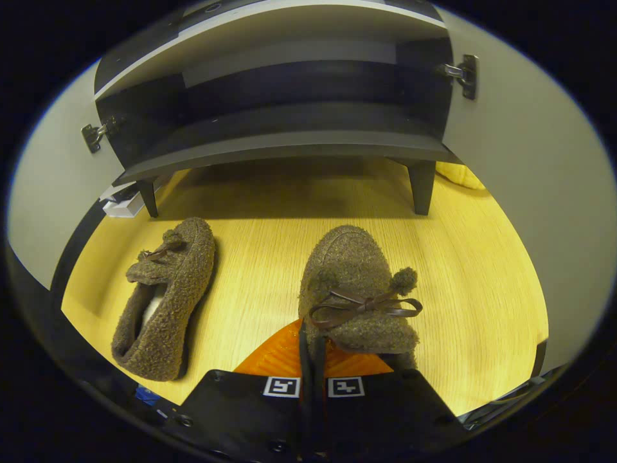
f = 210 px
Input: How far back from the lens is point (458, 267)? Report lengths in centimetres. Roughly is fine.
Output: 20 cm
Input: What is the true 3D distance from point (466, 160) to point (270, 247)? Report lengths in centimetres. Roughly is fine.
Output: 24 cm
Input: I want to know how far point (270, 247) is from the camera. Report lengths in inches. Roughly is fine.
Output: 10 in
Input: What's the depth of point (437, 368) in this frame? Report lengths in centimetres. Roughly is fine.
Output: 13 cm
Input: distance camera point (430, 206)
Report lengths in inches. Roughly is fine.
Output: 11 in
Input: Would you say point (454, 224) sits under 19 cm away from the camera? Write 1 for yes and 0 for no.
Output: 0
